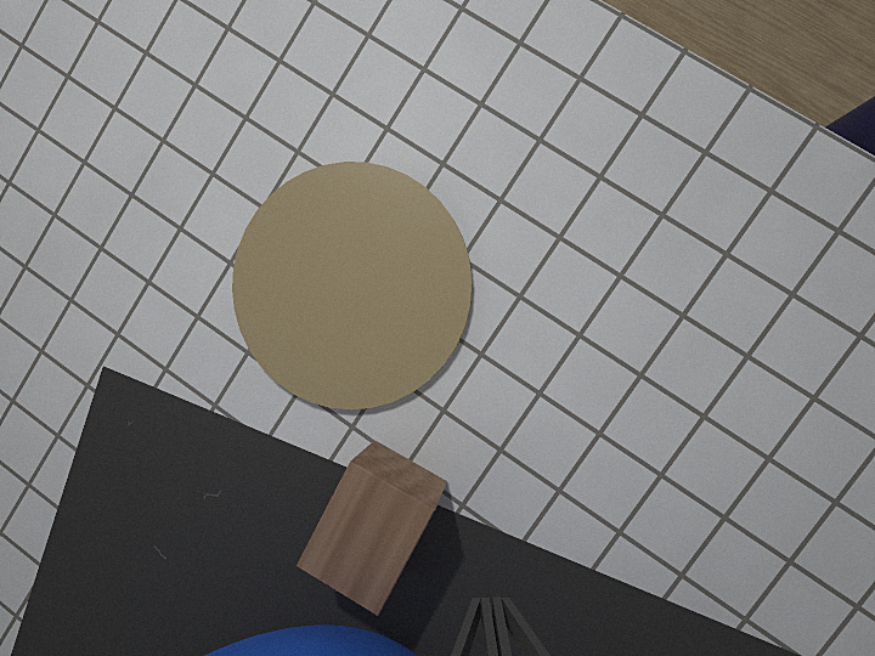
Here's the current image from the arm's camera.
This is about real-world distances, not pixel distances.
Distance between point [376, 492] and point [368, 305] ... 7.6 centimeters
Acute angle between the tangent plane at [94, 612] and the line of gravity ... 90°
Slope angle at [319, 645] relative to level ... 75°
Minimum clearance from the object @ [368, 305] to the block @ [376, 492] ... 1.4 centimeters
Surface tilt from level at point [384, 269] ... 0°
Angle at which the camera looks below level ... 82°
